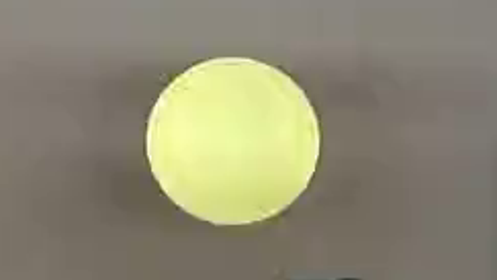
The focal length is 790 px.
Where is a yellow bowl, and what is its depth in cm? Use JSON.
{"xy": [234, 127], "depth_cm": 54.5}
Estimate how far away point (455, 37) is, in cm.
56.8
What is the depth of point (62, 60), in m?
0.583
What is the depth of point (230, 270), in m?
0.605
